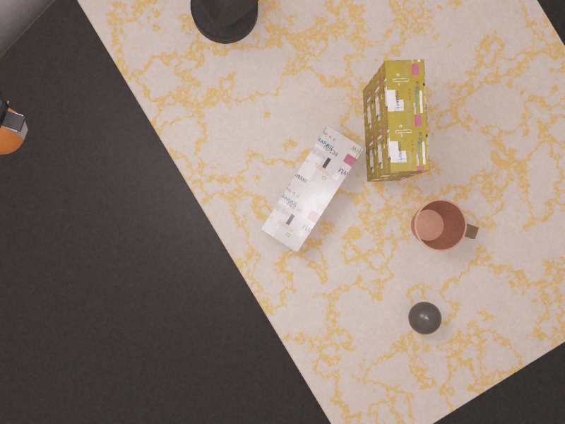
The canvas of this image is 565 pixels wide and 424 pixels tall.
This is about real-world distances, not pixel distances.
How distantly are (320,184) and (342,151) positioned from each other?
0.217ft

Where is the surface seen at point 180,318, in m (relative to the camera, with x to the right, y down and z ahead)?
(-0.295, 0.307, 1.760)

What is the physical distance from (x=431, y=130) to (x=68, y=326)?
119.5 centimetres

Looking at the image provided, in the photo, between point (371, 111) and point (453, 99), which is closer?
point (371, 111)

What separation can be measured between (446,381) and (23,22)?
881mm

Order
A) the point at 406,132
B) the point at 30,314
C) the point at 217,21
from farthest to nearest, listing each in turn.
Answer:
the point at 30,314 > the point at 217,21 > the point at 406,132

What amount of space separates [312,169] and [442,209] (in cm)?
24.2

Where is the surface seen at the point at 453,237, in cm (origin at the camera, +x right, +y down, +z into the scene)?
(29.2, 4.3, 104.3)

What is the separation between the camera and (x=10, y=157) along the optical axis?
1.754m

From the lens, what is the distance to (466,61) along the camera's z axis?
1102 mm

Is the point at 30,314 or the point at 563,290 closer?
the point at 563,290

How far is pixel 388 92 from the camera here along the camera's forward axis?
2.934 ft

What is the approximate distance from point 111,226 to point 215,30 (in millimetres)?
876

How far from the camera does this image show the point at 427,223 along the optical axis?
108.9cm

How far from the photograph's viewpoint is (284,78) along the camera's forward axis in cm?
109.1

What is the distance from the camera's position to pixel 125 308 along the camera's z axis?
1.755 meters

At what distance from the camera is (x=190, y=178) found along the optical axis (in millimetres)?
1082

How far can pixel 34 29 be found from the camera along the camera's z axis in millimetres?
1764

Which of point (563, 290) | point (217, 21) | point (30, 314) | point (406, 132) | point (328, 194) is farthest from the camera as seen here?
point (30, 314)

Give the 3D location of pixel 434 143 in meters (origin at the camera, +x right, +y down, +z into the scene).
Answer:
(0.274, -0.124, 1.097)

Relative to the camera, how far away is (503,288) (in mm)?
1095

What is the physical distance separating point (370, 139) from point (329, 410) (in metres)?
0.482

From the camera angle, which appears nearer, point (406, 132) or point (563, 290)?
point (406, 132)
